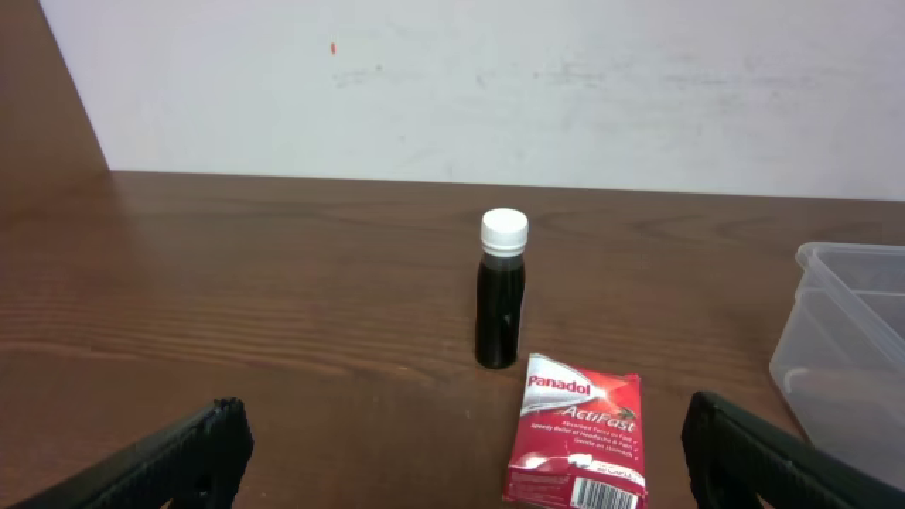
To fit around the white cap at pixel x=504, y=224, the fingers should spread 2.8 cm.
